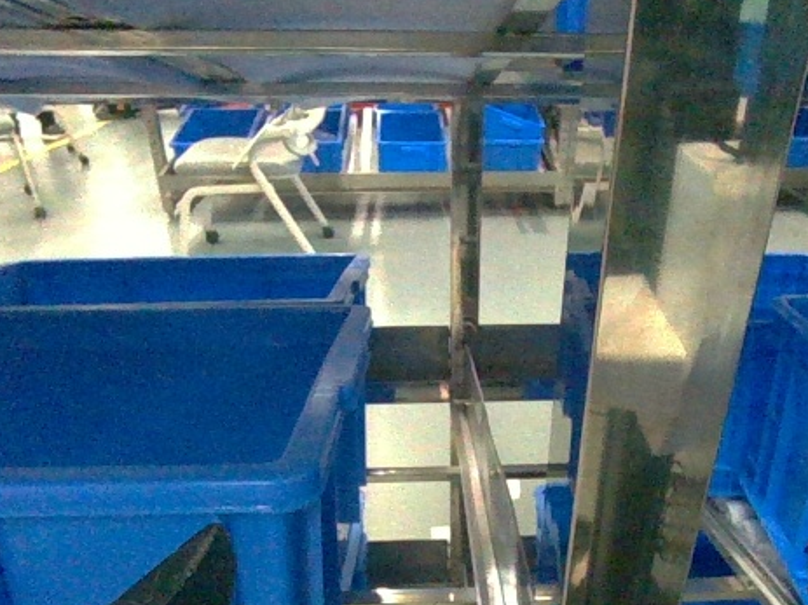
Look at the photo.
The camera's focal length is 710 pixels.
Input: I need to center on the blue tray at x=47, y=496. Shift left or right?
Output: Left.
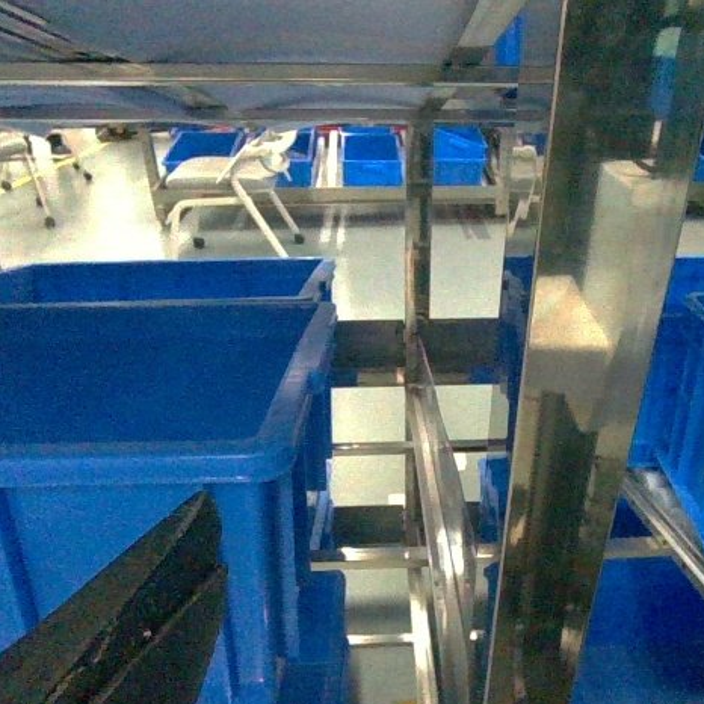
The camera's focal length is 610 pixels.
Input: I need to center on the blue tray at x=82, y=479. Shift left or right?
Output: Left.
